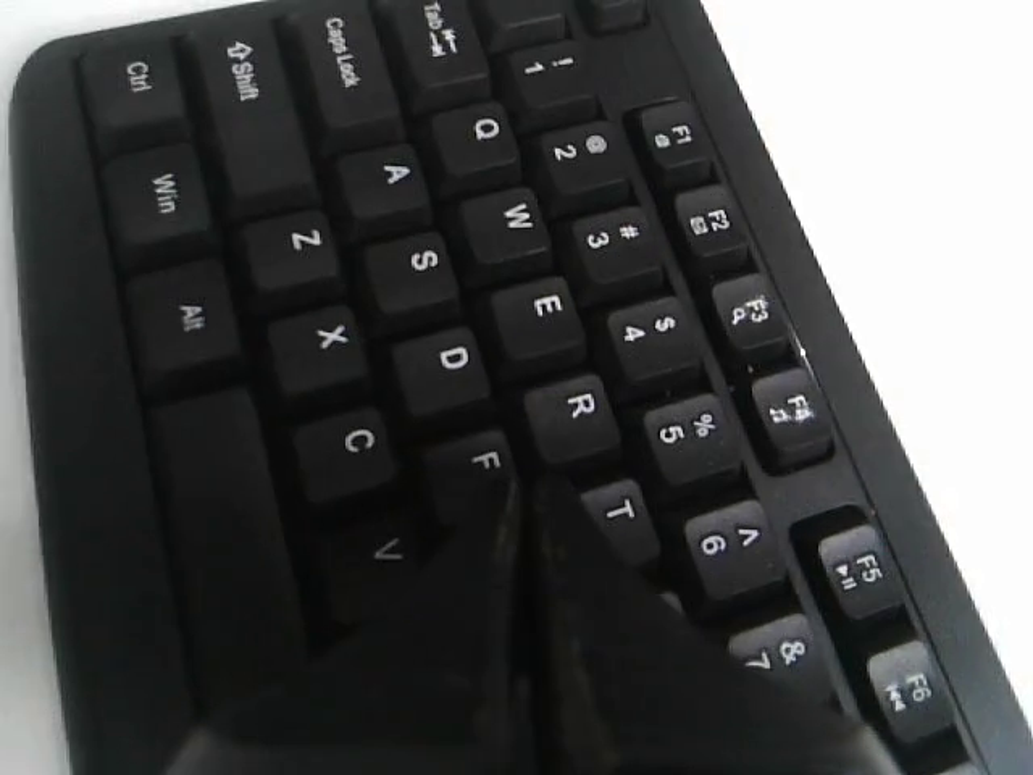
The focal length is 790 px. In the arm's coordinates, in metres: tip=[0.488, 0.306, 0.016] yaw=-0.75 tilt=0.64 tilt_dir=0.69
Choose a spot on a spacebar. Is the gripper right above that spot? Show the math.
Spacebar: pixel (231, 564)
Spot straight below the gripper: (520, 579)
Gap right in the picture ≈ -0.044 m
Gap up in the picture ≈ 0.002 m
Picture right, in the arm's axes = (cos(yaw), sin(yaw)) = (cos(-0.75), sin(-0.75)) = (0.732, -0.682)
Picture up, in the arm's axes = (-sin(yaw), cos(yaw)) = (0.682, 0.732)
Move = gap right · picture right + gap up · picture up = -0.044 · (0.732, -0.682) + 0.002 · (0.682, 0.732) = (-0.031, 0.031) m
New position = tip + move = (0.488, 0.306) + (-0.031, 0.031) = (0.457, 0.337) m
Length of the move = √((-0.031)² + 0.031²) = 0.044 m
Lined up (within 0.02 m)? 0.044 ≥ 0.02, so no
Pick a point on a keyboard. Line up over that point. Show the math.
Keyboard: pixel (367, 265)
Spot straight below the gripper: (520, 579)
Gap right in the picture ≈ -0.028 m
Gap up in the picture ≈ 0.053 m
Picture right, in the arm's axes = (cos(yaw), sin(yaw)) = (cos(-0.75), sin(-0.75)) = (0.732, -0.682)
Picture up, in the arm's axes = (-sin(yaw), cos(yaw)) = (0.682, 0.732)
Move = gap right · picture right + gap up · picture up = -0.028 · (0.732, -0.682) + 0.053 · (0.682, 0.732) = (0.016, 0.058) m
New position = tip + move = (0.488, 0.306) + (0.016, 0.058) = (0.504, 0.364) m
Length of the move = √(0.016² + 0.058²) = 0.060 m
Lined up before the move (within 0.02 m)? 0.060 ≥ 0.02, so no
